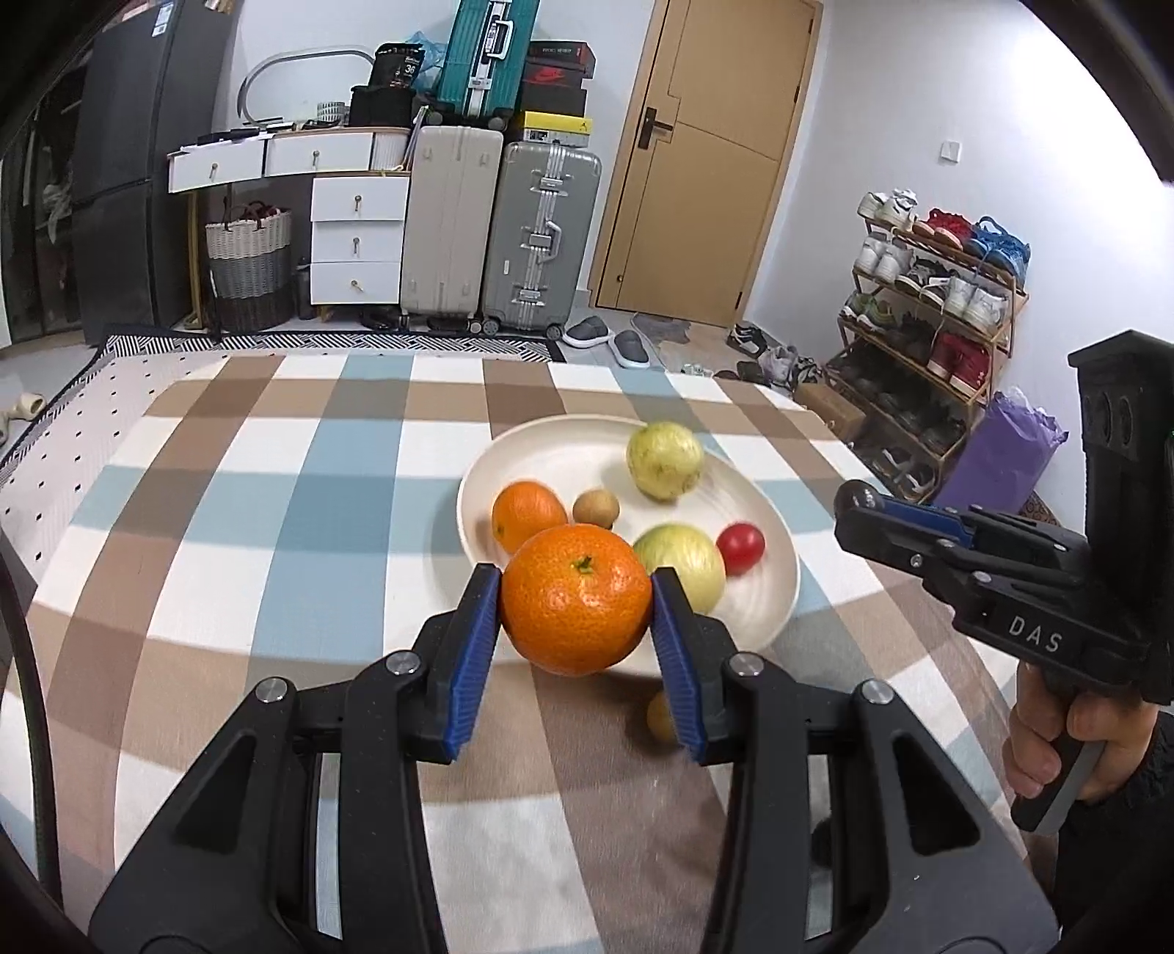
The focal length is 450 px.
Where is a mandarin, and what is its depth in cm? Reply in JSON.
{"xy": [577, 591], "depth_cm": 9.1}
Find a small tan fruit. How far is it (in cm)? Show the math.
Location: (596, 508)
Opposite edges: (575, 502), (619, 512)
Size in the image = √((619 - 575)² + (512 - 502)²) = 45 px
Actual size ≈ 2.7 cm
Depth = focal length × actual size / size in the image = 450 × 2.7 / 45 = 27.0 cm
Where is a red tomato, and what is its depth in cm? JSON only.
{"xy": [743, 544], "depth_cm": 25.9}
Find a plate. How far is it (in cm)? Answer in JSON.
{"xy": [572, 455], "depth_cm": 32.3}
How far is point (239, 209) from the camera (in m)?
1.247
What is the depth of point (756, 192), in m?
2.057
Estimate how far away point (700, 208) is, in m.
2.071
